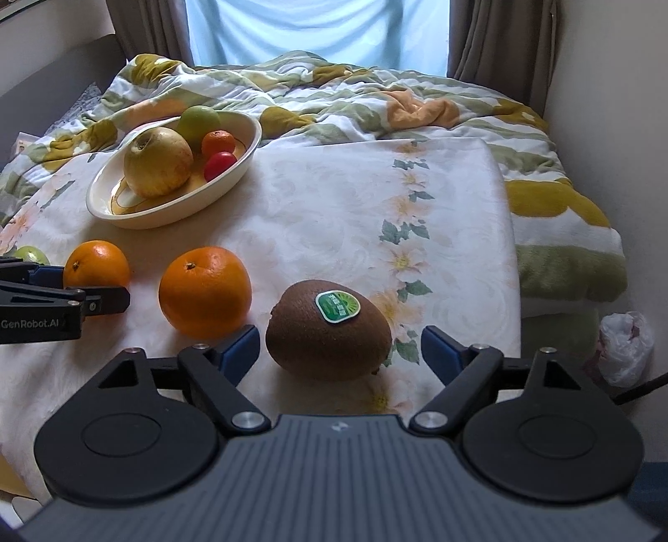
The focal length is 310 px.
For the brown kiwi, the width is 6 cm.
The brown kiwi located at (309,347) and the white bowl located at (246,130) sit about 25 cm from each other.
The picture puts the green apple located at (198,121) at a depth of 28 cm.
